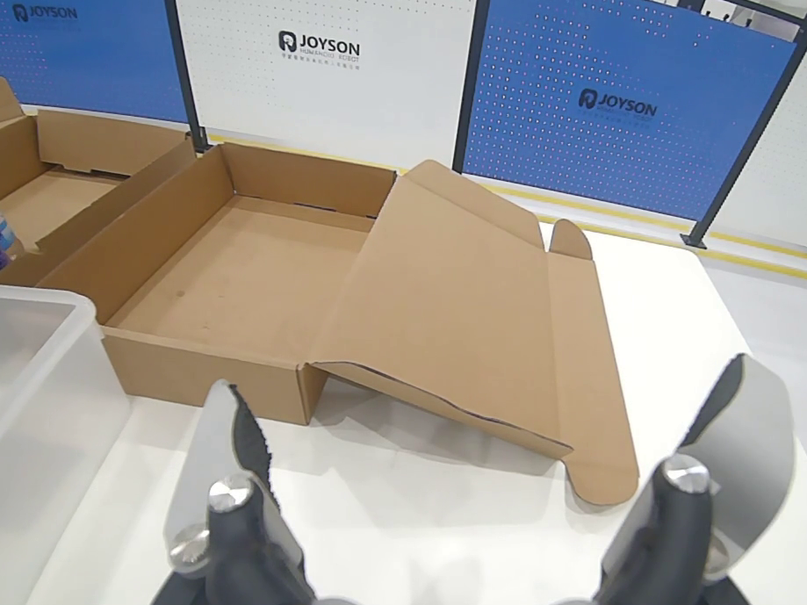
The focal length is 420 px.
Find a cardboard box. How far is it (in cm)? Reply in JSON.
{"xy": [266, 271], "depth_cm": 43.1}
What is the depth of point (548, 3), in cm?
180.6
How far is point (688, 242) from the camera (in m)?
2.466
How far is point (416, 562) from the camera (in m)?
0.266
